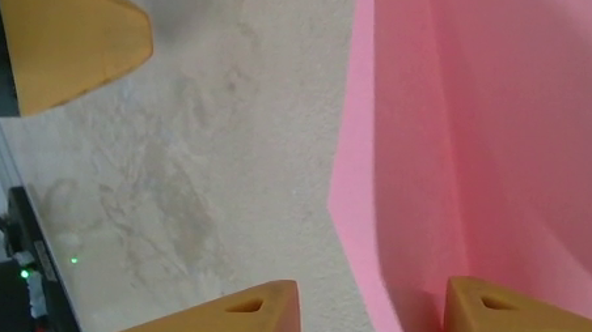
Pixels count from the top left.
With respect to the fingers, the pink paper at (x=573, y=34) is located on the right.
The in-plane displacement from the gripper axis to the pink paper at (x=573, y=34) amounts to 1.5 inches right and 1.6 inches up.
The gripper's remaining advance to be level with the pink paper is 1.2 inches.
